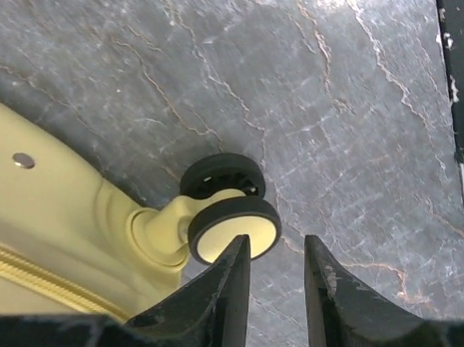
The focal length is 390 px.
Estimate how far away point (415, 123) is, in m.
0.249
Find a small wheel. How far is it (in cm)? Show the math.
Position in the image: (237, 215)
Edges: (187, 233), (281, 225)
Size in pixels = sqrt((281 - 187)^2 + (233 - 225)^2) = 94 px
Physical size: about 5.3 cm
Depth = focal length * physical size / size in pixels = 390 * 5.3 / 94 = 22.0 cm
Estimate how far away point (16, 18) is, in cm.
19.5
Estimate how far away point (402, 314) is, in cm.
7.4
